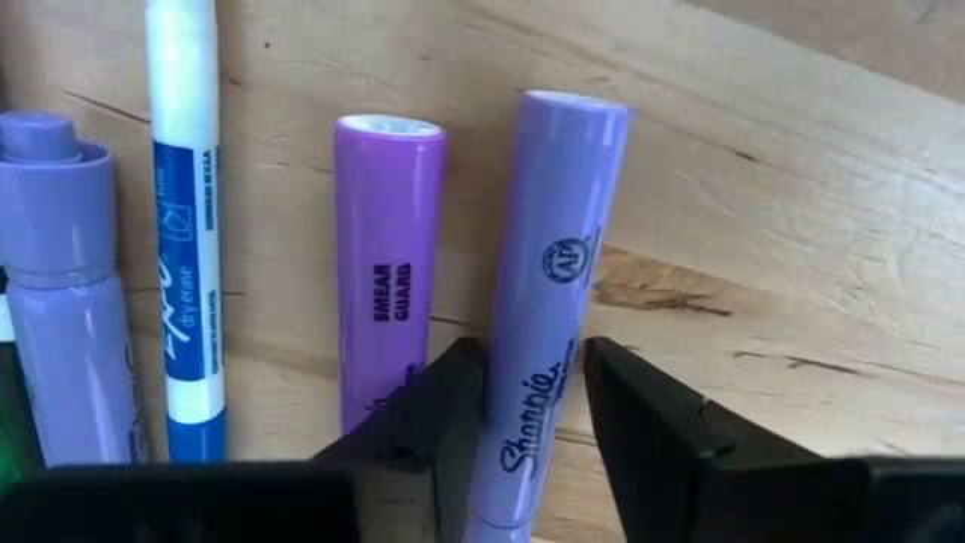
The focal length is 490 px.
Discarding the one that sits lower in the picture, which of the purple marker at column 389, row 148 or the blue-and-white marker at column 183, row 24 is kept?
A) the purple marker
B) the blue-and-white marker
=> B
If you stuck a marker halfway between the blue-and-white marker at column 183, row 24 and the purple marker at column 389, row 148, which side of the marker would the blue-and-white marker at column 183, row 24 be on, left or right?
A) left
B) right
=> A
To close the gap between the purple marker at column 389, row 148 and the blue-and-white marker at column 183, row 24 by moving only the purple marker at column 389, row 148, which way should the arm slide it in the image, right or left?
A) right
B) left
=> B
